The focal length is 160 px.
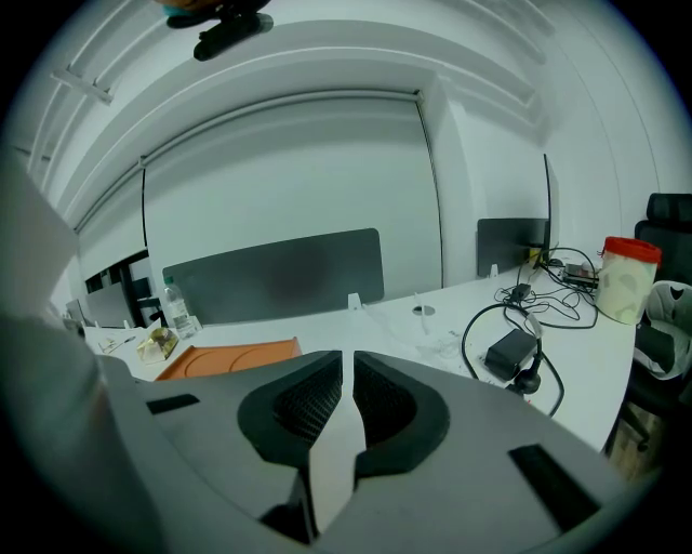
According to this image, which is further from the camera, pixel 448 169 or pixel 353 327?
pixel 448 169

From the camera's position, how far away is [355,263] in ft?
1.679

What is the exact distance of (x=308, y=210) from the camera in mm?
720

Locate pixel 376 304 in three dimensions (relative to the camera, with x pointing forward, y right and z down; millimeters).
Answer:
(558, 102, 113)

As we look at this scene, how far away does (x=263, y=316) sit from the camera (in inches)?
20.22

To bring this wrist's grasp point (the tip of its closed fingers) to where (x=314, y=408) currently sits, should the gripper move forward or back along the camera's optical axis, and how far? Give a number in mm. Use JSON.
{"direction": "back", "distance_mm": 35}

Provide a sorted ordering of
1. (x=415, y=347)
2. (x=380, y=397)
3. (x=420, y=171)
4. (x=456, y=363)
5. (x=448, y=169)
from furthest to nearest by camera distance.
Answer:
1. (x=420, y=171)
2. (x=448, y=169)
3. (x=415, y=347)
4. (x=456, y=363)
5. (x=380, y=397)

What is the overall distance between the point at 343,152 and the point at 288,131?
0.992 feet

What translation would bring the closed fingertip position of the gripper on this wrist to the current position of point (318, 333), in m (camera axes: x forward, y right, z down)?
(0.323, -0.073, 0.116)

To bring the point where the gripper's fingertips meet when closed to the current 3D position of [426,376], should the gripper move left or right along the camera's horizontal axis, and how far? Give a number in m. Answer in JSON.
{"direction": "right", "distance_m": 0.045}

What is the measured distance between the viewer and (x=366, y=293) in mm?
537

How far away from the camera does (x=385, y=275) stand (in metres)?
0.811

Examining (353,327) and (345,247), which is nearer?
(353,327)

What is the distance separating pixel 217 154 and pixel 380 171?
0.857 meters

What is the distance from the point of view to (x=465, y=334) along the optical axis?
0.799 ft

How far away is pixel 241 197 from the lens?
67.4cm

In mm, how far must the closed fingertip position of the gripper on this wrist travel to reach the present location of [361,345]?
281

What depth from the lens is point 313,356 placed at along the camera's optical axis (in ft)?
0.309

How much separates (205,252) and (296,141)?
73.0 centimetres

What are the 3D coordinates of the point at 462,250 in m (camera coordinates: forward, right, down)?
(0.683, 0.546, -0.103)

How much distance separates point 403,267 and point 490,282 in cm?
40.5

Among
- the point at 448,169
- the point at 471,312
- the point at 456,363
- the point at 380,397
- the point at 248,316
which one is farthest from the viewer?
the point at 448,169

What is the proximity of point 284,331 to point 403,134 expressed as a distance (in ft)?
3.450

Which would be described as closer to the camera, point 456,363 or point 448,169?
point 456,363

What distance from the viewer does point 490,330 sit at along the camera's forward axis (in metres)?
0.297

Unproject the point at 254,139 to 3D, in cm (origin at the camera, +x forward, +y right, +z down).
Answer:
(62.5, -46.8, -67.2)

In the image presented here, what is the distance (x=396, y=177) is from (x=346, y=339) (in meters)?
0.760
